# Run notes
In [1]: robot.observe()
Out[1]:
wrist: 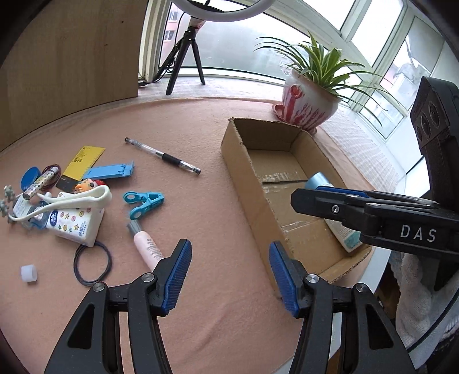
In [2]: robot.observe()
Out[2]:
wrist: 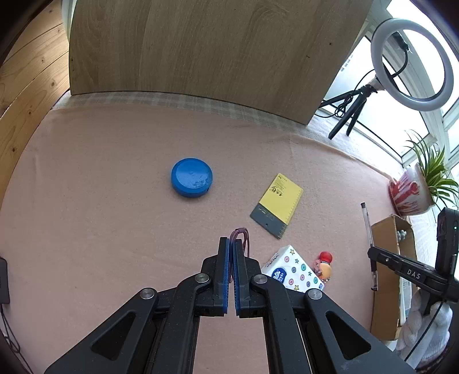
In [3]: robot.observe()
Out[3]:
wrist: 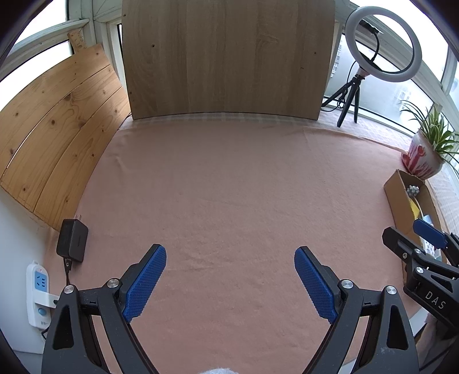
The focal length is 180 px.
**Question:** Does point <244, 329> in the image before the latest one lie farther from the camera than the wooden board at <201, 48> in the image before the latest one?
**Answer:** no

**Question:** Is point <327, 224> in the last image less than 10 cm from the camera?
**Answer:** no

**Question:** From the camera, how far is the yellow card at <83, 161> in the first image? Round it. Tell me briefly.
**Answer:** 20 cm or so.

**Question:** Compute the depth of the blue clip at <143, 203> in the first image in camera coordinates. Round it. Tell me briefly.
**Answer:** 20 cm.

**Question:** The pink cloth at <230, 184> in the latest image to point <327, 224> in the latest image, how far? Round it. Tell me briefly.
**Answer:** Best guess: 18 cm.

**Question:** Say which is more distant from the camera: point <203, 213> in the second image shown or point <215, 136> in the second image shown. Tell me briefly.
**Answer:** Point <215, 136> in the second image shown is more distant.

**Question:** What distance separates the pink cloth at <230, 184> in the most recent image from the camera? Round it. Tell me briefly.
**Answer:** Around 30 cm.

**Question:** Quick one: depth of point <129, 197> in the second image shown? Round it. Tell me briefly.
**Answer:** Roughly 18 cm from the viewpoint.

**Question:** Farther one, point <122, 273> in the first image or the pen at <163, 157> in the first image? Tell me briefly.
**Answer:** The pen at <163, 157> in the first image is further away.

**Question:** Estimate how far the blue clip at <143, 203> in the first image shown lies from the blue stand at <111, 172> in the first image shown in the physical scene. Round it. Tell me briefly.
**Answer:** It comes to 7 cm.

